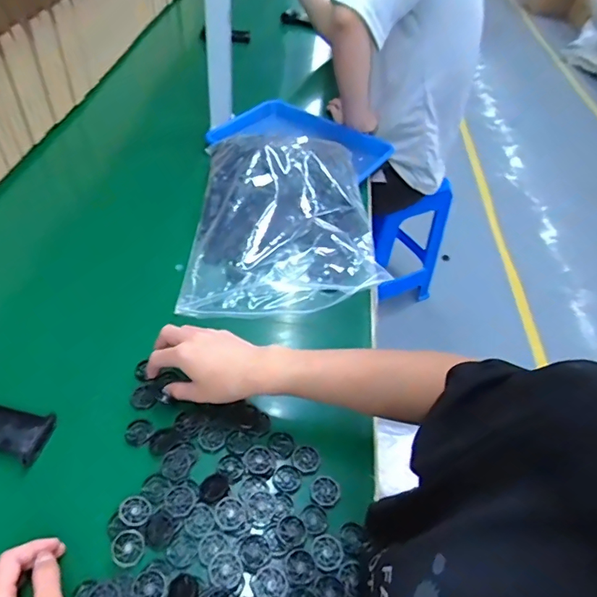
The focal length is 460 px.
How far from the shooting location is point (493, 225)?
2.217 m

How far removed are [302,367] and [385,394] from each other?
0.289 ft

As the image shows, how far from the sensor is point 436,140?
1.127 metres

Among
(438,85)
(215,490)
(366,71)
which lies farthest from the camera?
(438,85)

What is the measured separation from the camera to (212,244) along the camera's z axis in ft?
2.396

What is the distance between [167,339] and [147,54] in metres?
1.246

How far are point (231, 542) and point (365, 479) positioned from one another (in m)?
0.159

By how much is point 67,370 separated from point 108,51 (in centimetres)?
90.2

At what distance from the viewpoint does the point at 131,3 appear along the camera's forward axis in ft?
4.434

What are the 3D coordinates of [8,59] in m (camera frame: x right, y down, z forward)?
(-0.529, -0.434, 0.812)

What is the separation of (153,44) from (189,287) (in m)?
1.196

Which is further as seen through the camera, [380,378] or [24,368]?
[24,368]

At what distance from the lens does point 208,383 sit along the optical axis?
0.497 meters

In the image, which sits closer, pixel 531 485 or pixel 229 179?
pixel 531 485

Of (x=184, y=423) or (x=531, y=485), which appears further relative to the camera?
(x=184, y=423)

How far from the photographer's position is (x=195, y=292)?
67.0 cm

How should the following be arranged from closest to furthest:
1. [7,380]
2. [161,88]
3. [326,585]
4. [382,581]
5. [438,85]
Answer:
[382,581]
[326,585]
[7,380]
[438,85]
[161,88]

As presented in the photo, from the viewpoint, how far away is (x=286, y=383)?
0.487 m

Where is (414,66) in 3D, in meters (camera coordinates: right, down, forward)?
(0.250, -0.505, 1.032)

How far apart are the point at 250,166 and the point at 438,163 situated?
58.3cm

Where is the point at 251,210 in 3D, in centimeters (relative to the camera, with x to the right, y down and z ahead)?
(-7.9, -14.4, 75.6)

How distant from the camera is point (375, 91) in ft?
3.410

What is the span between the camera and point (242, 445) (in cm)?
52.5
